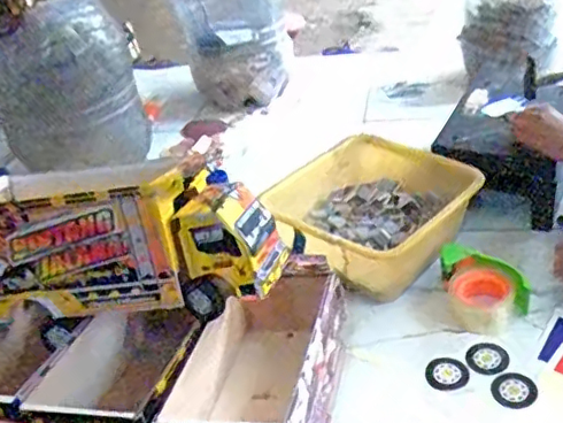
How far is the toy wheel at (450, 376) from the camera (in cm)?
88.3
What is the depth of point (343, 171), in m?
1.00
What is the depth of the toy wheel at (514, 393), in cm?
85.5
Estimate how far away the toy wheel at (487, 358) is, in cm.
90.2
